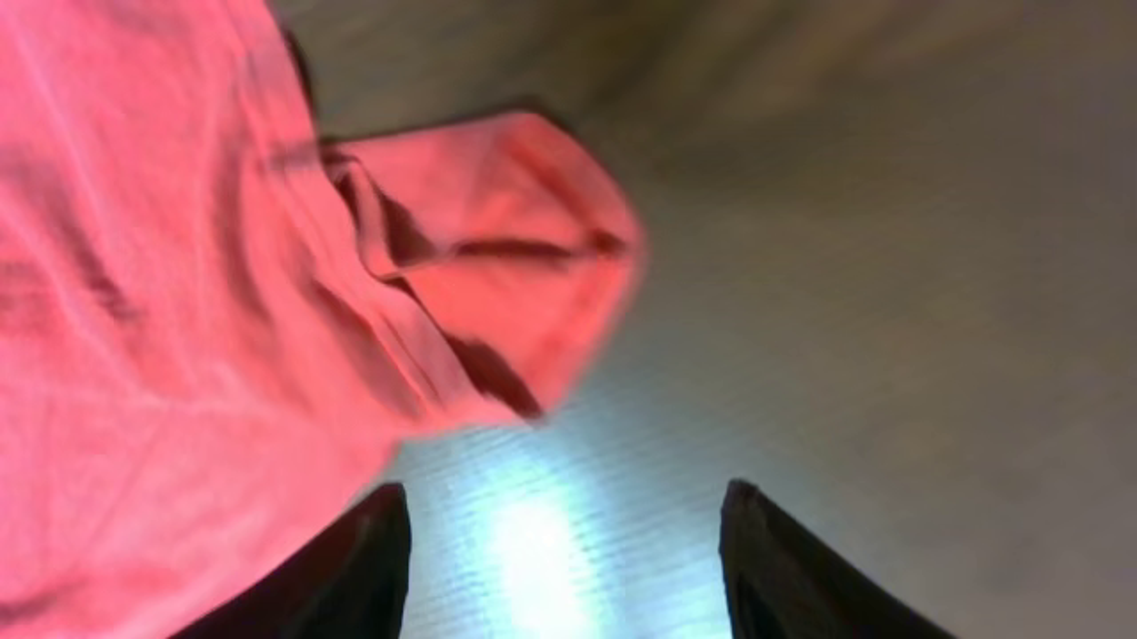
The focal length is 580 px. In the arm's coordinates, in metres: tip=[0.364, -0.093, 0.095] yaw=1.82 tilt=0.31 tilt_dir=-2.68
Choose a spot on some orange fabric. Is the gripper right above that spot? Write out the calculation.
Orange fabric: at (290, 302)
Going straight down, the gripper lands at: (585, 380)
Offset right in the picture: about -0.104 m
Offset up in the picture: about 0.026 m
Picture right, in the arm's axes = (cos(yaw), sin(yaw)) = (cos(1.82), sin(1.82)) = (-0.247, 0.969)
Picture up, in the arm's axes = (-sin(yaw), cos(yaw)) = (-0.969, -0.247)
Move = offset right * picture right + offset up * picture up = -0.104 * (-0.247, 0.969) + 0.026 * (-0.969, -0.247) = (0.000, -0.107) m
New position = tip + move = (0.364, -0.093) + (0.000, -0.107) = (0.364, -0.200) m
Length of the move = sqrt(0.000^2 + (-0.107)^2) = 0.107 m
Lined up (within 0.02 m)? 0.107 >= 0.02, so no
